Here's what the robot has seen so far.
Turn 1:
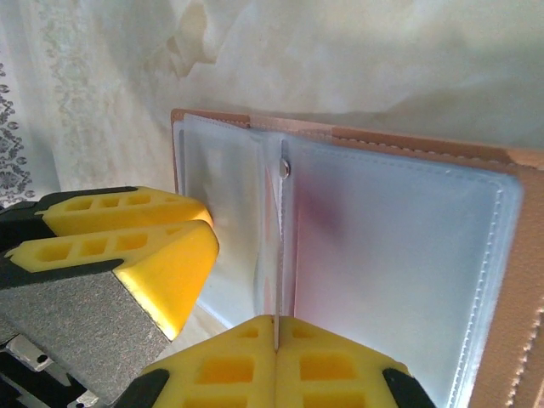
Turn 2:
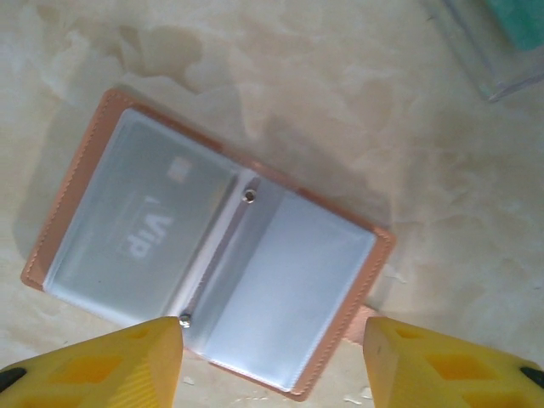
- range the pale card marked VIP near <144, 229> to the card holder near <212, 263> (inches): 1.4
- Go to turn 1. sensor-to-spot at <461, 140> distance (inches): 2.7
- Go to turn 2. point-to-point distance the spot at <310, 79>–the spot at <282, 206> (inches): 2.5
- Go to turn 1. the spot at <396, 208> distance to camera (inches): 3.3
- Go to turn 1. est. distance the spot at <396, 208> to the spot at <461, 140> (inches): 0.9
